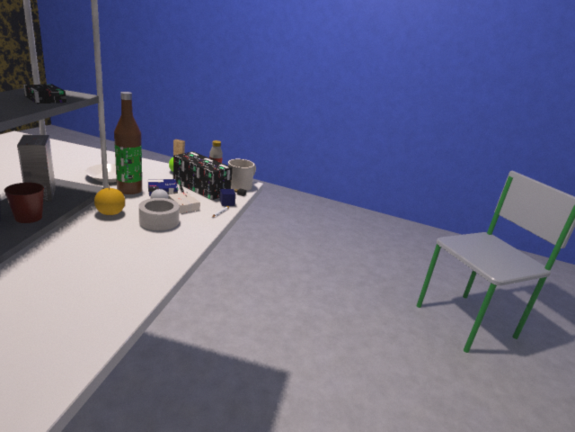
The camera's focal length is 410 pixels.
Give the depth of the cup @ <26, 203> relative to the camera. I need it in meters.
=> ~0.98 metres
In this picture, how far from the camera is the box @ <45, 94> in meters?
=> ~0.98 metres
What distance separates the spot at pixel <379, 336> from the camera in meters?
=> ~2.18 metres
